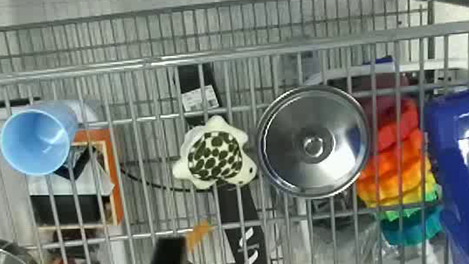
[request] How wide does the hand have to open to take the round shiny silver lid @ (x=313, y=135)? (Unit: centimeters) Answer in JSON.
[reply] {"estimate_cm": 9.3}
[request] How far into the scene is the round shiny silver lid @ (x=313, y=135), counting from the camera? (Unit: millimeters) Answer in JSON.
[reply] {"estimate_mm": 530}
